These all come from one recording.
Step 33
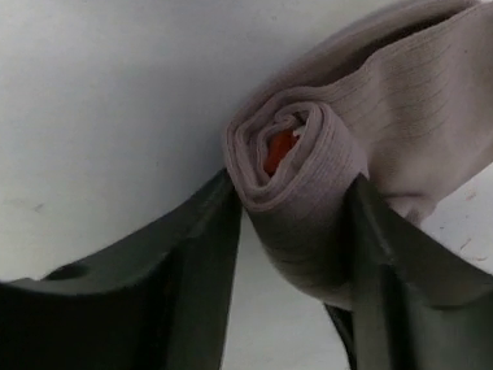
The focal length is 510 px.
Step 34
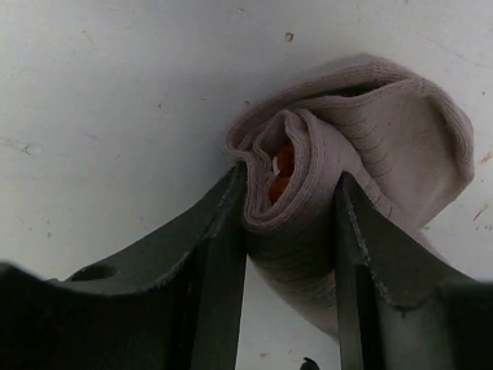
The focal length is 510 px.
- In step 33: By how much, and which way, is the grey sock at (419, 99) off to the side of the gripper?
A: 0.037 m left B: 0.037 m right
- B
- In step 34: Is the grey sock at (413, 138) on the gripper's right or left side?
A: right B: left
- A
